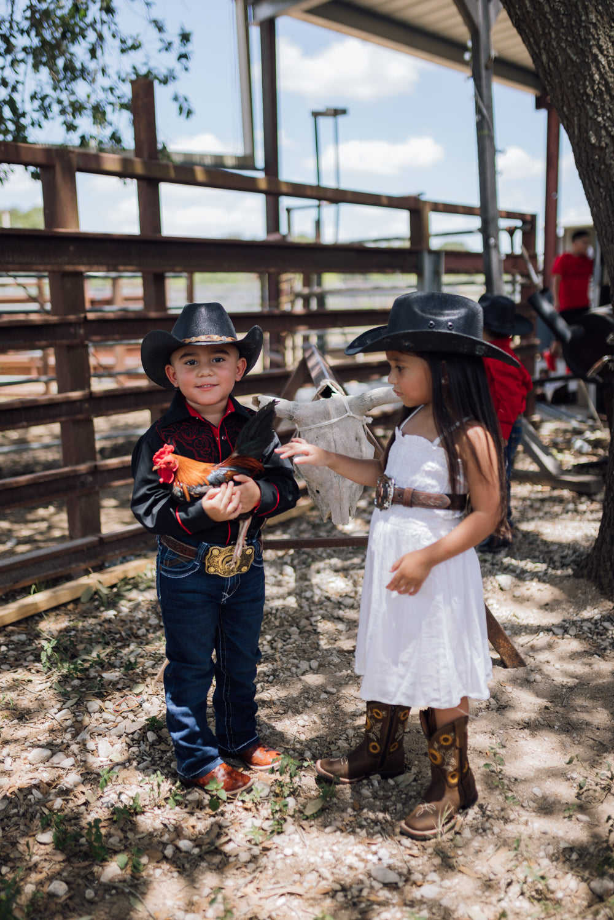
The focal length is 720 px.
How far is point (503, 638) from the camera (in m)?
2.975
